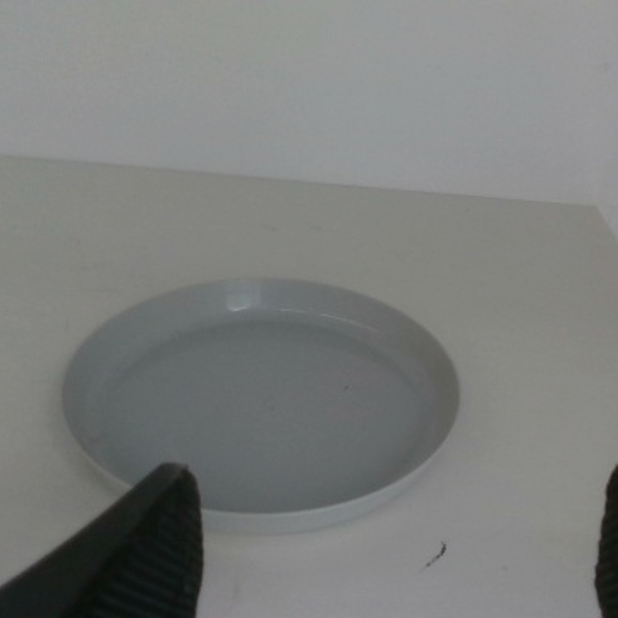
How far do I shift left or right to line up with the grey bowl located at [260, 399]? [centimetres] Round it. Return JSON. Use signs: + is right.
Answer:
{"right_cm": -6}
In gripper-forward terms, how far away is the grey bowl located at [260, 399] from the tips? [centimetres] Round it. Return JSON.
Answer:
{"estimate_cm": 25}
